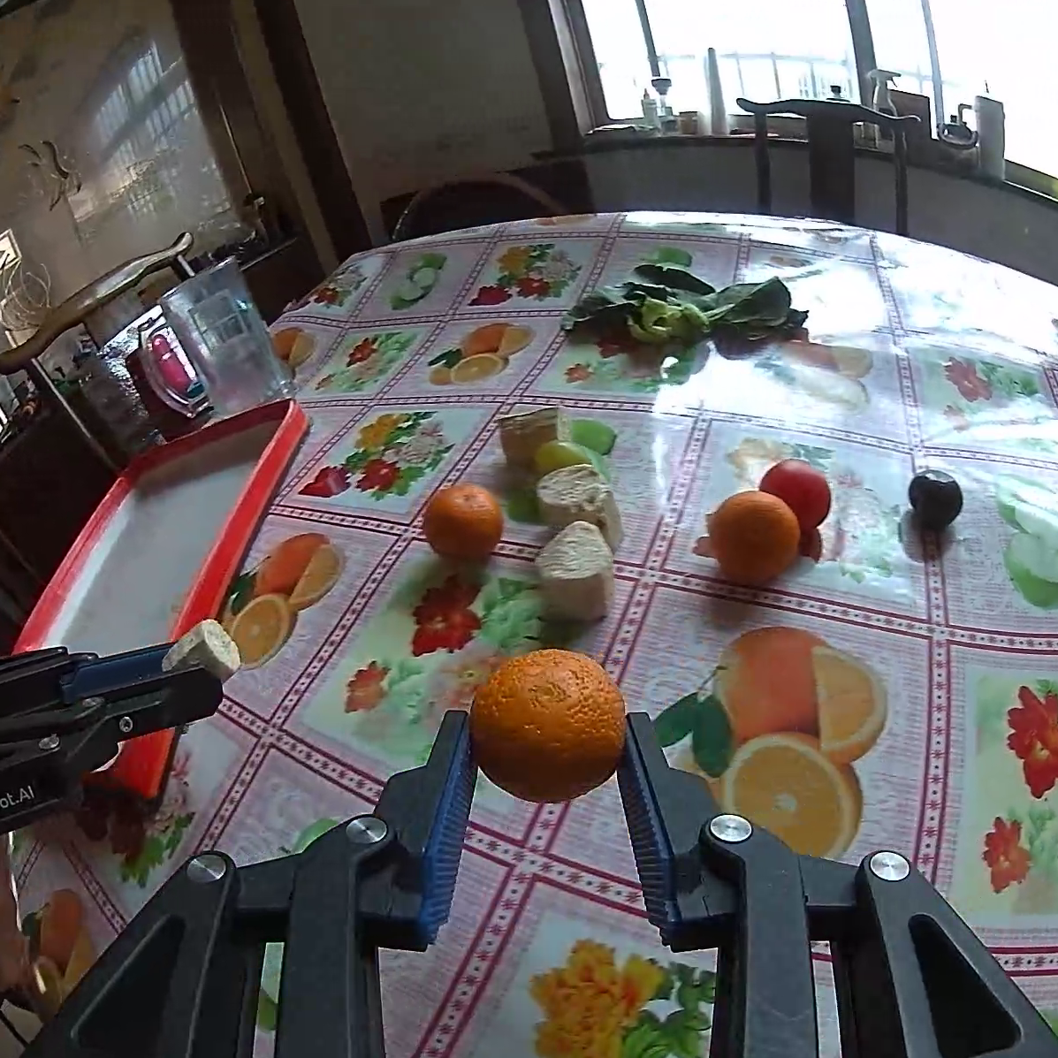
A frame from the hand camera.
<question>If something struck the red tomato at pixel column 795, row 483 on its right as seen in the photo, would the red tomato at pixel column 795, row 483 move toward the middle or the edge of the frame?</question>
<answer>the middle</answer>
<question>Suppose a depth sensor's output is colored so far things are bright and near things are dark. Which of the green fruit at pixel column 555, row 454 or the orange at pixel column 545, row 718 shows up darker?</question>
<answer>the orange</answer>
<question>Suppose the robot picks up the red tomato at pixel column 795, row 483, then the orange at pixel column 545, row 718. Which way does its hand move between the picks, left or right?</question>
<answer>left</answer>
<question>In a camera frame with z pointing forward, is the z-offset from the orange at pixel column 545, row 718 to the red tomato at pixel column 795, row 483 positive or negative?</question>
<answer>positive</answer>
